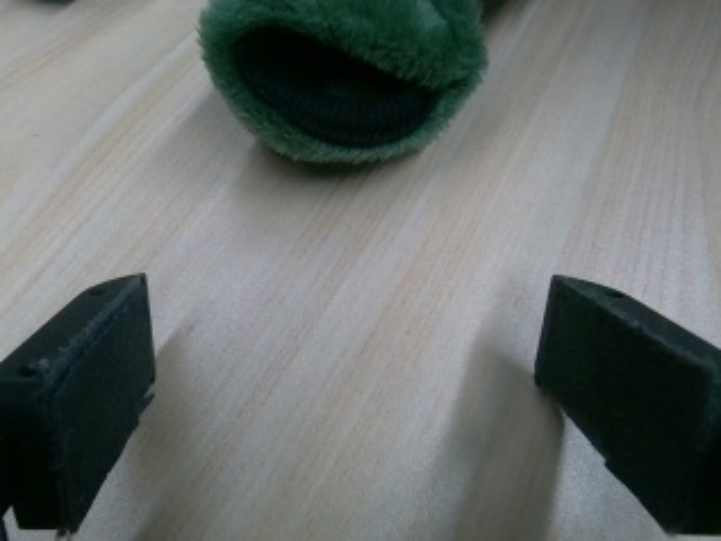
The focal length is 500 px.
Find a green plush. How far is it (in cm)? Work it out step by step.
Location: (346, 73)
Endpoints: (214, 81), (476, 81)
Apparent span = 476 − 214 = 262 px
Physical span ≈ 6.1 cm
Distance = focal length × physical span ÷ apparent span = 500 × 6.1 ÷ 262 = 11.6 cm
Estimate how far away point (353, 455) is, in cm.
9.6
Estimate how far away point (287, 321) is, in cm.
10.9
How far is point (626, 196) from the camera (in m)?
0.125
